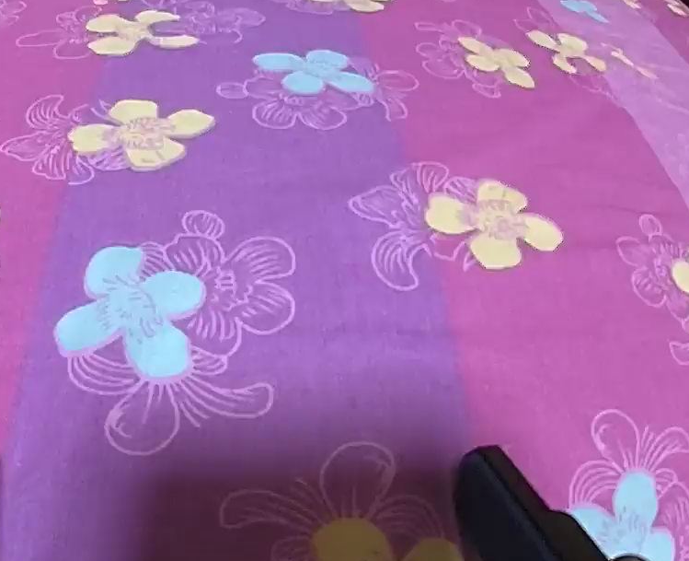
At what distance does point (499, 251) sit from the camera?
16.4 cm

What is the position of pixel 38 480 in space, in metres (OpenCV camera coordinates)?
(-0.062, 0.042, 0.099)

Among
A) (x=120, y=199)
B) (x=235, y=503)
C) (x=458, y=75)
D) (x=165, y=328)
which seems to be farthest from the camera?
(x=458, y=75)

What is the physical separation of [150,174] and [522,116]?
14.6 cm

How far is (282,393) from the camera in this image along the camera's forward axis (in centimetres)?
12.4

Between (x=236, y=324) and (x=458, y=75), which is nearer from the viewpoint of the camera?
(x=236, y=324)

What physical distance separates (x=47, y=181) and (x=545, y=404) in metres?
0.153

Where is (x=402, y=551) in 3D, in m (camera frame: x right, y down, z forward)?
(0.014, 0.055, 0.106)

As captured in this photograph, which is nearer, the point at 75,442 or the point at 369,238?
the point at 75,442

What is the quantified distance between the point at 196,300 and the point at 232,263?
0.048ft

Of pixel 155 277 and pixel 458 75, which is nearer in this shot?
pixel 155 277

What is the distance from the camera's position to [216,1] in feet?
0.766

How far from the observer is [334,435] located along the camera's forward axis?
12.0cm

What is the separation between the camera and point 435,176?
179 mm

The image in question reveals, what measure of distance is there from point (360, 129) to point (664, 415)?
0.434ft

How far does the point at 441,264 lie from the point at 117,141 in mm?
106

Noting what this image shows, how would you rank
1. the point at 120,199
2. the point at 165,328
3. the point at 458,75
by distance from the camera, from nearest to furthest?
the point at 165,328 → the point at 120,199 → the point at 458,75

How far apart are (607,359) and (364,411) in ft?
0.245

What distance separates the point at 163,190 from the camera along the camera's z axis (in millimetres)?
155

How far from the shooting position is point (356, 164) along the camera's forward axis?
0.175 metres

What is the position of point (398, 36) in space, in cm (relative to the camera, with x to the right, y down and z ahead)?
(2.8, -10.8, 23.7)

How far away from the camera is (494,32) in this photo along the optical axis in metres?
0.260

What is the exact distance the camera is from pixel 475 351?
140mm
